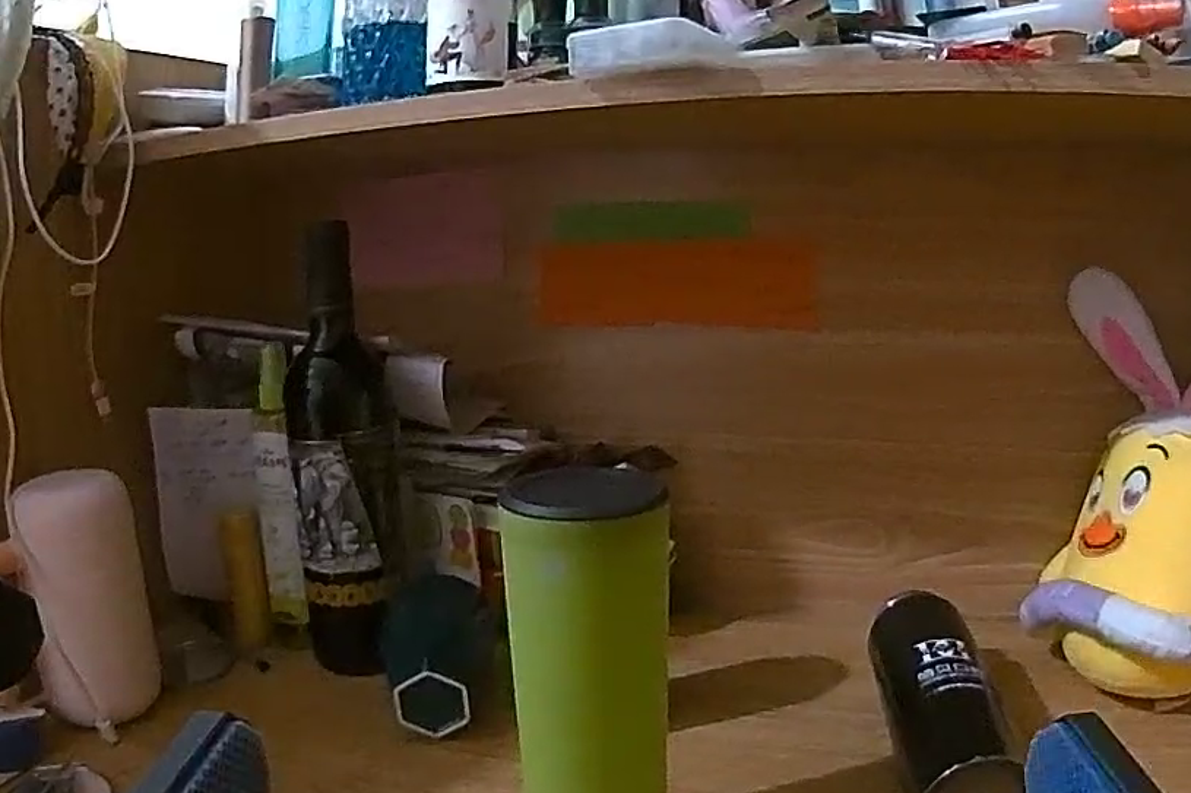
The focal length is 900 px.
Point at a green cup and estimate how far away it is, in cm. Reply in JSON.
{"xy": [583, 538], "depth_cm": 31.3}
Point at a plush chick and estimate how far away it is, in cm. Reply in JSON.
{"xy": [1175, 506], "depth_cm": 44.7}
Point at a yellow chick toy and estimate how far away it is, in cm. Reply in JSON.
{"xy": [1143, 598], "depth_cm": 44.4}
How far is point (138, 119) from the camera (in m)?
0.504
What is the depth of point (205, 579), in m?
0.624
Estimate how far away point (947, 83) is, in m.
0.361
